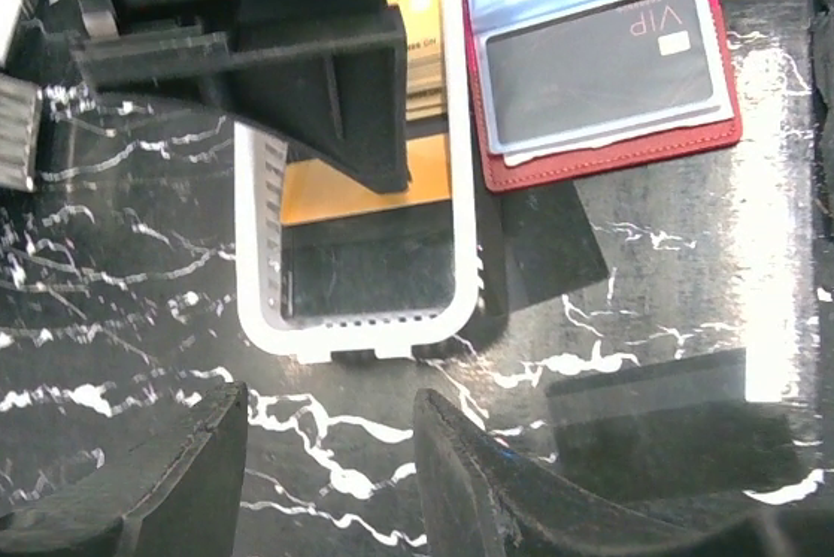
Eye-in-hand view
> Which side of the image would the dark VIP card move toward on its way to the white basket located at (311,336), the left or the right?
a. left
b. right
a. left
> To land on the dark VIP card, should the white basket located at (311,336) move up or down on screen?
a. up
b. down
a. up
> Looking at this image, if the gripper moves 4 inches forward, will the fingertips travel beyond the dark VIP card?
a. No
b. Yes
a. No
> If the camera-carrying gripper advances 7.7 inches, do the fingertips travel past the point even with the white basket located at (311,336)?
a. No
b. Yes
b. Yes
